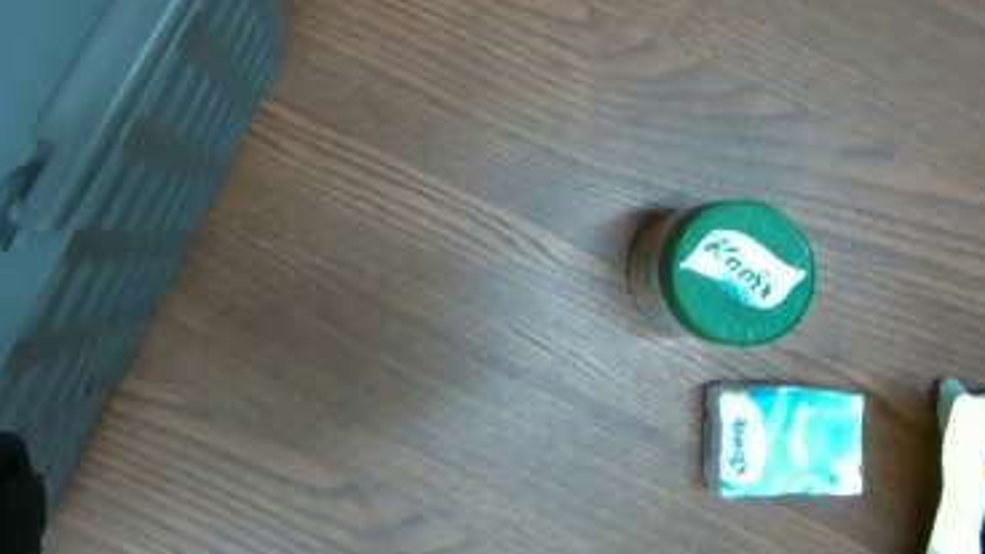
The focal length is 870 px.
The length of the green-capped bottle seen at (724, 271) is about 9.0 centimeters.
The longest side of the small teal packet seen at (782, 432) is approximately 7.7 centimeters.
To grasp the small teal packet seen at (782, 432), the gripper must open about 5.4 centimeters.
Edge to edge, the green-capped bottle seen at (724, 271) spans 6.2 centimeters.
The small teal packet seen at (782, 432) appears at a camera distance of 43.5 centimeters.
